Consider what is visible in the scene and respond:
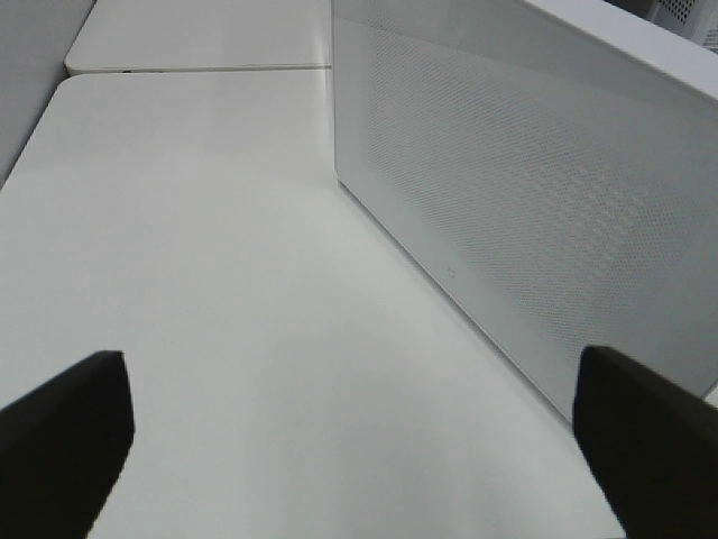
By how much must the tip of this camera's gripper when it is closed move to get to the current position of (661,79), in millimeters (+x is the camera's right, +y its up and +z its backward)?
(117, 96, -95)

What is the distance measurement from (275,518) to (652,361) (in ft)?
0.76

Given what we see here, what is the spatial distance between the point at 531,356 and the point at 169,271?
0.29m

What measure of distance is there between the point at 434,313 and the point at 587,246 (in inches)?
6.49

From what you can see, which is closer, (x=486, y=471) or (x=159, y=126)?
(x=486, y=471)

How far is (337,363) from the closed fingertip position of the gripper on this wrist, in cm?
28.9

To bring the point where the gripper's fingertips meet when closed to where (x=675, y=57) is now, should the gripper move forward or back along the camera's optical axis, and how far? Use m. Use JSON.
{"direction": "forward", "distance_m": 0.099}

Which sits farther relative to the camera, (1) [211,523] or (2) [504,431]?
(2) [504,431]

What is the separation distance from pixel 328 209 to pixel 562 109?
27.8 centimetres

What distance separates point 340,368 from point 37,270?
27.3cm

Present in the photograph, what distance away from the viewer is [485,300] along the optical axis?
395 mm

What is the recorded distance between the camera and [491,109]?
303mm

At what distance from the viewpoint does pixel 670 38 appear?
0.758 feet

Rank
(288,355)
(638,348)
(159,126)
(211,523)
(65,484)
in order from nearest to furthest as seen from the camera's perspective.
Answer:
(65,484)
(638,348)
(211,523)
(288,355)
(159,126)

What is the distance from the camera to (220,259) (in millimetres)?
472

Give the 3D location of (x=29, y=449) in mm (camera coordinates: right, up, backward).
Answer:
(-50, -31, -85)

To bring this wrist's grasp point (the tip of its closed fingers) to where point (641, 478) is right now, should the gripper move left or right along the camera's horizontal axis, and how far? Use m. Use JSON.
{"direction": "right", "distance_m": 0.050}

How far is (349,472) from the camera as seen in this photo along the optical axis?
35.2cm

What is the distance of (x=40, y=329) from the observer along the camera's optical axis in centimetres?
42.8

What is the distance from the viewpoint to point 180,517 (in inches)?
13.26

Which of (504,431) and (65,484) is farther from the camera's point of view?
(504,431)

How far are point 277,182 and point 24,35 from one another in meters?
0.32

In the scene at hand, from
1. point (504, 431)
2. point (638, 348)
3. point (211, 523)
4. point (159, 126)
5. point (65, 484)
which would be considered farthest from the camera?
point (159, 126)

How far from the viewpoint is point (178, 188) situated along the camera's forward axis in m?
0.53

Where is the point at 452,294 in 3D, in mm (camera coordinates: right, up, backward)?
(75, -39, -432)

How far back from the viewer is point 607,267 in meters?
0.28

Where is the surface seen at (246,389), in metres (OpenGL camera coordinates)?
(-0.078, -0.102, -0.392)
